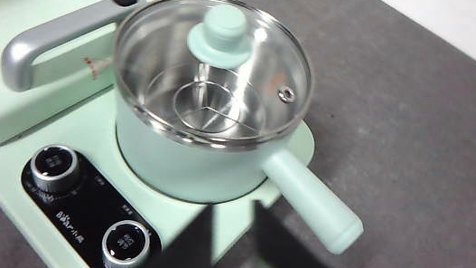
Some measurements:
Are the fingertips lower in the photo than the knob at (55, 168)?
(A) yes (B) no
A
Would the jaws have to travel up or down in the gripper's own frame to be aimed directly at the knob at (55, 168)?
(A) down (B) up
A
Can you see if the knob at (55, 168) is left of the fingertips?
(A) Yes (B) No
A
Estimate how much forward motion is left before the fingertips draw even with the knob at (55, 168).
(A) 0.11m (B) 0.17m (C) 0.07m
B
